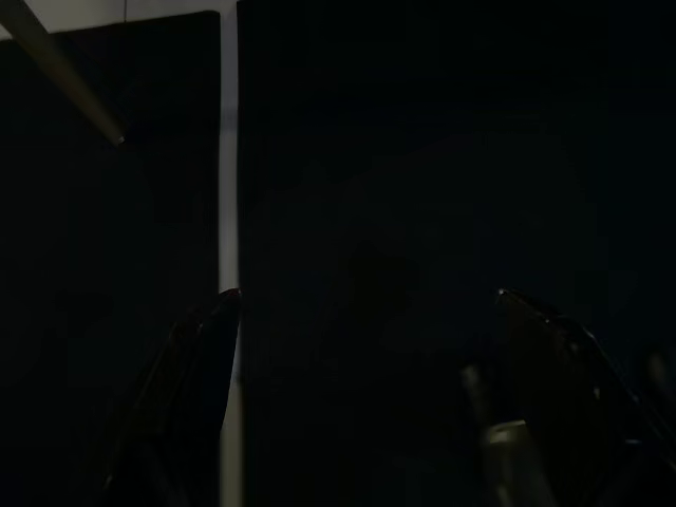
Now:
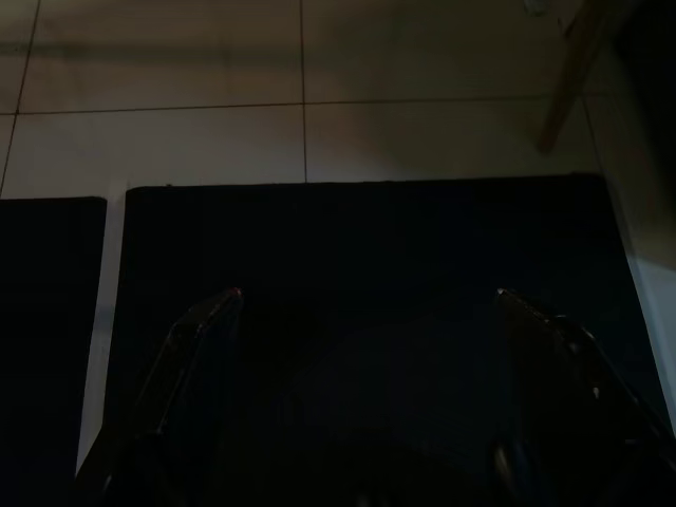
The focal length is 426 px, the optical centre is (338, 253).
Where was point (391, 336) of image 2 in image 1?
[505, 115]
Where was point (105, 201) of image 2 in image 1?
[218, 13]
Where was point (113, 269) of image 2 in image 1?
[234, 72]
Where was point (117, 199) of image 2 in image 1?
[229, 11]
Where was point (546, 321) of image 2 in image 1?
on the gripper
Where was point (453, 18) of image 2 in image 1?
out of view
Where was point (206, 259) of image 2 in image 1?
[319, 55]
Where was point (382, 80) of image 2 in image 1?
out of view
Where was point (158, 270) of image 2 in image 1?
[276, 69]
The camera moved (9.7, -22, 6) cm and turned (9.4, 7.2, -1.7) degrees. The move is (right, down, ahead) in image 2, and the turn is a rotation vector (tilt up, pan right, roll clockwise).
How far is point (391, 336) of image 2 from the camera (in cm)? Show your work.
In image 1: (505, 115)
Lens distortion: small
Without the rotation = (505, 115) rotated by (-9.4, -7.2, 1.7) degrees = (444, 197)
Shift in y = 197 − 336 = -139 px
Pixels from centre = 197 − 253 = -56 px
Depth = (focal length × move down − pixels from centre × move ahead) ÷ shift = (426 × (-22) − (-56) × 6) ÷ (-139) = (-9372 − (-336)) ÷ (-139) = -9036 ÷ (-139) = 65.0 cm
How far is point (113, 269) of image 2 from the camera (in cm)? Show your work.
In image 1: (234, 72)
Lens distortion: small
Without the rotation = (234, 72) rotated by (-9.4, -7.2, 1.7) degrees = (187, 141)
Shift in y = 141 − 269 = -128 px
Pixels from centre = 141 − 253 = -112 px
Depth = (focal length × move down − pixels from centre × move ahead) ÷ shift = (426 × (-22) − (-112) × 6) ÷ (-128) = (-9372 − (-672)) ÷ (-128) = -8700 ÷ (-128) = 68.0 cm
